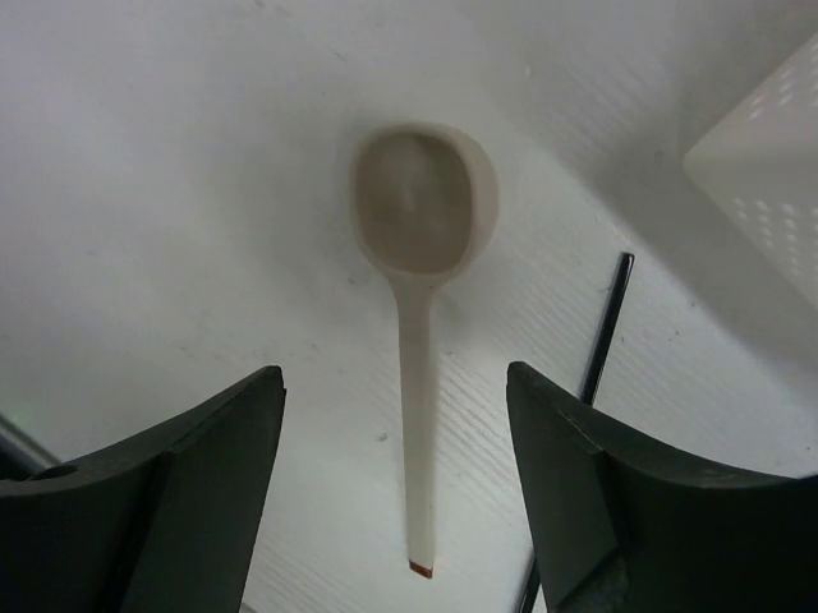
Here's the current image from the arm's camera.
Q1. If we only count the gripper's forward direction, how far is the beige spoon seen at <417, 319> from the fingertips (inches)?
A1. 1.4

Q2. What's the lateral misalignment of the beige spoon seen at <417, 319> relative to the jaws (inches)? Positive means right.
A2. +0.3

